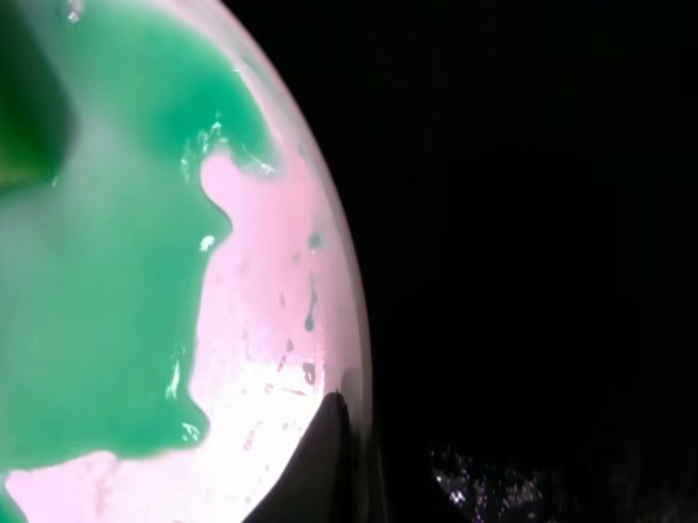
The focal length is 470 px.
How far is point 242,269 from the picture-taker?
0.105 meters

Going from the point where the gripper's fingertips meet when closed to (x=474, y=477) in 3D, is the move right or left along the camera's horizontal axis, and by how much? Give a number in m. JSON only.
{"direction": "right", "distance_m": 0.025}

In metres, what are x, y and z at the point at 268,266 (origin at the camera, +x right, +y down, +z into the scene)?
(-0.018, 0.001, 0.104)

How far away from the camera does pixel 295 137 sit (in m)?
0.099

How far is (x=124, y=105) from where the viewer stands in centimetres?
10.8

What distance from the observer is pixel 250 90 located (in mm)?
101

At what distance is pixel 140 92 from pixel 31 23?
0.109ft

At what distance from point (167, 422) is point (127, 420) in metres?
0.012

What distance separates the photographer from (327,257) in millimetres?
99

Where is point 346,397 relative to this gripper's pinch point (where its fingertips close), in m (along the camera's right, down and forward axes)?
(-0.001, -0.006, 0.004)

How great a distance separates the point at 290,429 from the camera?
4.17 inches

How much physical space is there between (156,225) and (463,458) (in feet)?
0.278

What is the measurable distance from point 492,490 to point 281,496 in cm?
5.7

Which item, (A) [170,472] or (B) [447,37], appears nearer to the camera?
(B) [447,37]

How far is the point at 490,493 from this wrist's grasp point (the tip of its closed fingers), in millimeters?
32

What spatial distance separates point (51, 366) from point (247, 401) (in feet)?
0.184

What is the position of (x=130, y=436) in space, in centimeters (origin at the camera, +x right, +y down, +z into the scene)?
(-5.5, 4.4, 11.8)

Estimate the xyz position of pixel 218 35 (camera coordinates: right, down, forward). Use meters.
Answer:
(-0.028, -0.048, 0.100)

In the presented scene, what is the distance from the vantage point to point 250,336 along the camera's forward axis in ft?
0.349

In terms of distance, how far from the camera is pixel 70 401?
122 mm

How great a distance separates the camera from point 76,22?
108 mm

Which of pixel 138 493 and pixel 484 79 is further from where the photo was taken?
pixel 138 493

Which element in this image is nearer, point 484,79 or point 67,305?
point 484,79

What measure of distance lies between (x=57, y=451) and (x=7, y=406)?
0.74 inches

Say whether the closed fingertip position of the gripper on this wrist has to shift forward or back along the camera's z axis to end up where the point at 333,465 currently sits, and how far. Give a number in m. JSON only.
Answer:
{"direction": "back", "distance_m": 0.029}
